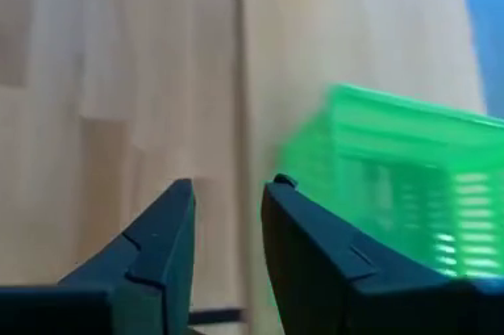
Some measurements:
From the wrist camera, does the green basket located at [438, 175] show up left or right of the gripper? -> Looks like right.
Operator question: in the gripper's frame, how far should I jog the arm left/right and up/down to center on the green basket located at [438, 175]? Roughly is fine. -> It's 14 centimeters right and 7 centimeters down in the gripper's frame.
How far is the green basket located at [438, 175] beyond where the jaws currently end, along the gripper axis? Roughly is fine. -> 14 centimeters forward.
